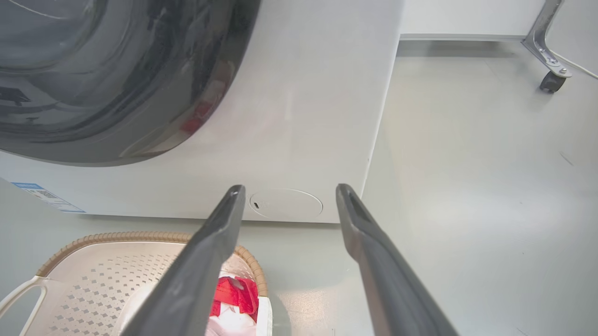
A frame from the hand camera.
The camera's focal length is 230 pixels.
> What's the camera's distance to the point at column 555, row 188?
0.443 metres.
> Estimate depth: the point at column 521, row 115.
0.579 metres.
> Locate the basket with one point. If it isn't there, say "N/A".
column 93, row 280
